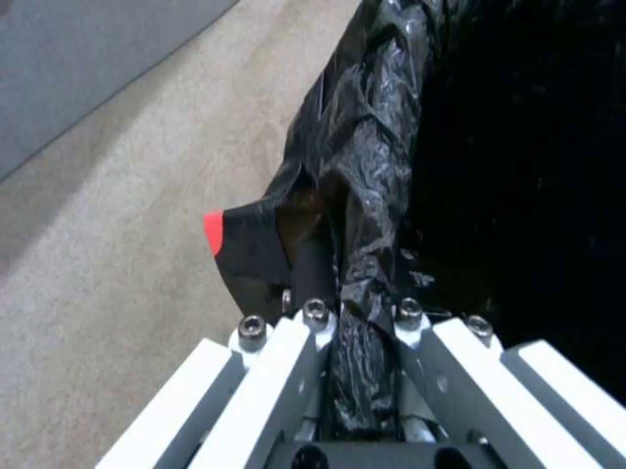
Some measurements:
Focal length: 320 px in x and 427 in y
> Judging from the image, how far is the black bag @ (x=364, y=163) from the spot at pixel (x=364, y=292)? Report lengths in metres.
0.033 m
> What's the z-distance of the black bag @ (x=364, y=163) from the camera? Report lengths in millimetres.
107 mm
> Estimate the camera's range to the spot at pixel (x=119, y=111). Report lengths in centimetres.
54.0 cm
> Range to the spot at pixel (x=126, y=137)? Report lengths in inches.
20.5 in
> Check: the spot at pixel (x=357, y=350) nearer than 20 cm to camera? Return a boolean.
True
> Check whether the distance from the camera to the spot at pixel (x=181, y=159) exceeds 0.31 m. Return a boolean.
True
